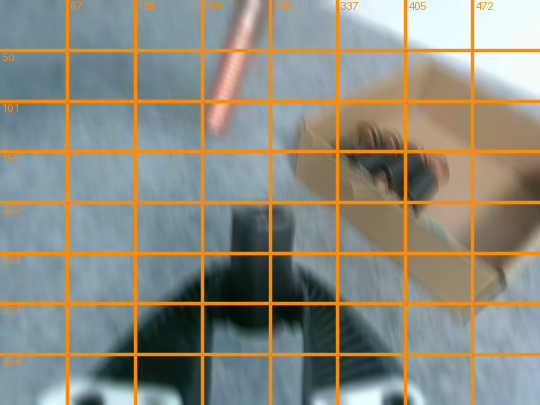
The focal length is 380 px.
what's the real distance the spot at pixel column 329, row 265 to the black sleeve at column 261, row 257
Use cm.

Approximately 14.4 centimetres

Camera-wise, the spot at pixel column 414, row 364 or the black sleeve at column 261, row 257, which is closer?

The black sleeve at column 261, row 257

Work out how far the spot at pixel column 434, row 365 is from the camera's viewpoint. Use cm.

Approximately 21.0 centimetres

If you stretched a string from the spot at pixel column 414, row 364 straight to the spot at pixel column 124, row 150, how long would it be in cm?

Approximately 24.7 centimetres

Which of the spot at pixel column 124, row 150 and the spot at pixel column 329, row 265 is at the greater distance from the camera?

The spot at pixel column 124, row 150

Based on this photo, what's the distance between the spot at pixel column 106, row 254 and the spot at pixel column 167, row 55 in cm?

Approximately 23.7 centimetres

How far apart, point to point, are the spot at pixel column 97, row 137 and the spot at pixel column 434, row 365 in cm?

Approximately 28.2 centimetres

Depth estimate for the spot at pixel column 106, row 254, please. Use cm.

Approximately 23.5 centimetres

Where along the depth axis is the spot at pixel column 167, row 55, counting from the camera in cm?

Approximately 38.7 centimetres

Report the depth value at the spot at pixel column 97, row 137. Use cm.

Approximately 30.0 centimetres

